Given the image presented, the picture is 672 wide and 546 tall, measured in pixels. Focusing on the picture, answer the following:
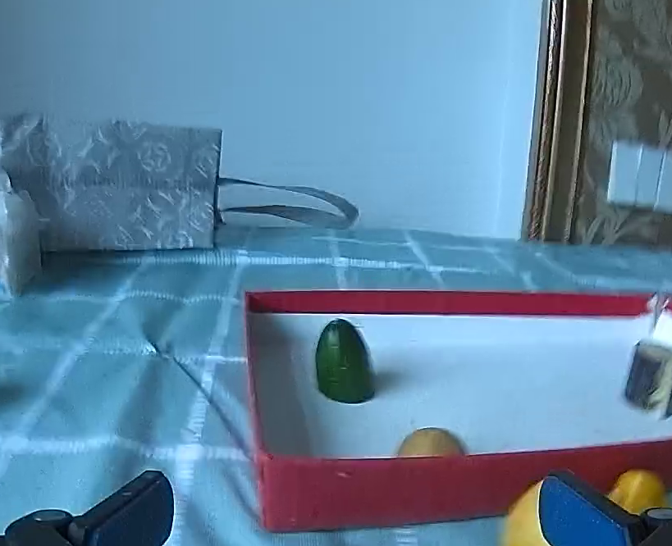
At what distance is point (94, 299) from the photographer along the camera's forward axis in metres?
0.450

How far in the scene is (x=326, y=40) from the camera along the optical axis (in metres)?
0.810

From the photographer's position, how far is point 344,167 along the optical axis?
0.857 metres

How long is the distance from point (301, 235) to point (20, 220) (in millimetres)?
316

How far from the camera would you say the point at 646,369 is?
32.2 cm

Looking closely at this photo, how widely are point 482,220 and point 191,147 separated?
1.552 ft

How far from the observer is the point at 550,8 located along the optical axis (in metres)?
0.763

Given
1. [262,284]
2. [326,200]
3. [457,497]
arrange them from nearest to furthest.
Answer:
[457,497] < [262,284] < [326,200]

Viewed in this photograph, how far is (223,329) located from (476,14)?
63.1 cm

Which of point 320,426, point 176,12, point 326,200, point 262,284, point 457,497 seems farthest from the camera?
point 176,12

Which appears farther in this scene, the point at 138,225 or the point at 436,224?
the point at 436,224

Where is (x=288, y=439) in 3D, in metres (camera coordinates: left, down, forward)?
(0.023, 0.078, 0.279)

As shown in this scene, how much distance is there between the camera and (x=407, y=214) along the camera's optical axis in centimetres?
87.7

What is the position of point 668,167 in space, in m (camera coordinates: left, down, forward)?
(-0.509, -0.173, 0.841)

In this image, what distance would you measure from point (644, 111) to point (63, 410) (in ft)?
2.833

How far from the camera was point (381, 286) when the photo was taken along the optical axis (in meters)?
0.536

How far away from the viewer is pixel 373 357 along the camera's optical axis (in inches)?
14.76

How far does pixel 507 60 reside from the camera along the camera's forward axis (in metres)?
0.824

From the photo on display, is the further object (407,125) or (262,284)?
(407,125)

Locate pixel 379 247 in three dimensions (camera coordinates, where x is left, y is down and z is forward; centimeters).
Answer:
(-4.6, -2.7, 65.5)

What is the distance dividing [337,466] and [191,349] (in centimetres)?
19.0

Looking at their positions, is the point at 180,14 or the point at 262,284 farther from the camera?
the point at 180,14

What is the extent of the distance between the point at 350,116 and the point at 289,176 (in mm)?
121
